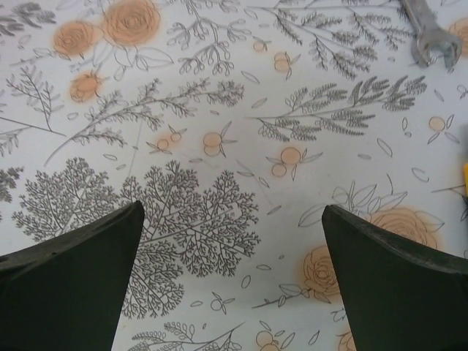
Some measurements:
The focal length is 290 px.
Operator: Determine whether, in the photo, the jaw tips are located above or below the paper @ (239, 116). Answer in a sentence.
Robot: In the photo, the jaw tips are below the paper @ (239, 116).
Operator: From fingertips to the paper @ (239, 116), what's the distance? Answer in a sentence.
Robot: It's 6cm.
